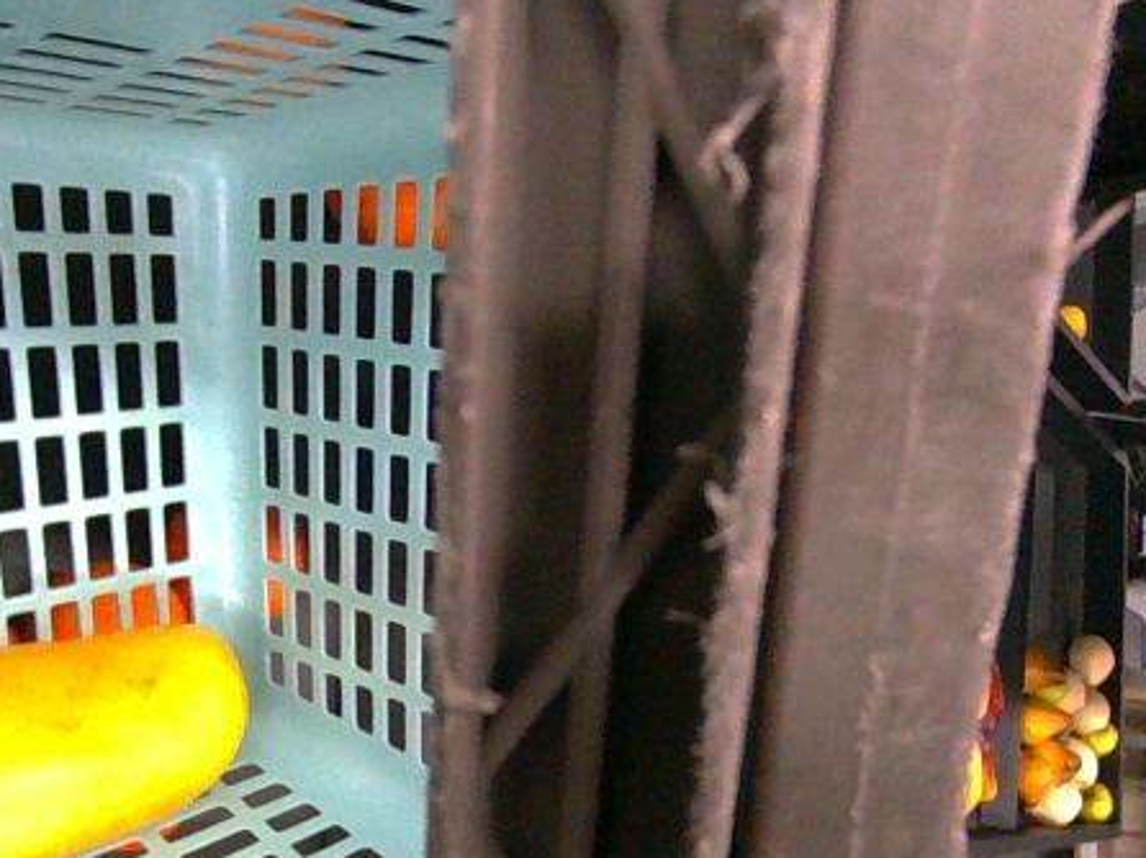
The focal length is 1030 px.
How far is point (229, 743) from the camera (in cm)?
30.0
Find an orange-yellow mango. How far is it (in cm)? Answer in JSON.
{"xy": [52, 753], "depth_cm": 25.7}
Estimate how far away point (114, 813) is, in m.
0.27
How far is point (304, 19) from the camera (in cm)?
20.2
